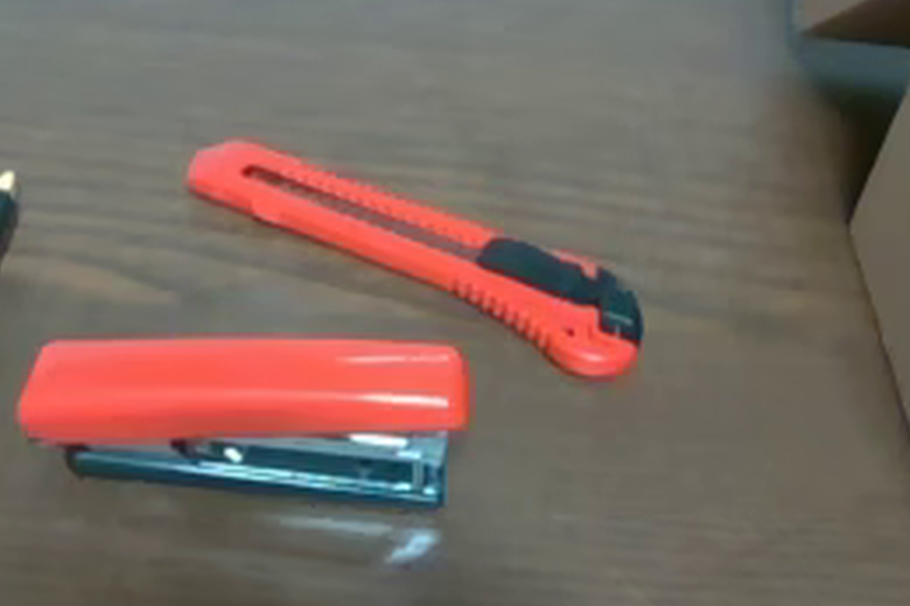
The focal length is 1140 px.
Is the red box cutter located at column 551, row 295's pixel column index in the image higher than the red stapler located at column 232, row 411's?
Yes
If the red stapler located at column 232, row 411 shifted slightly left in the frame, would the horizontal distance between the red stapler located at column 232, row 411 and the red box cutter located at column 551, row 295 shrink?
No
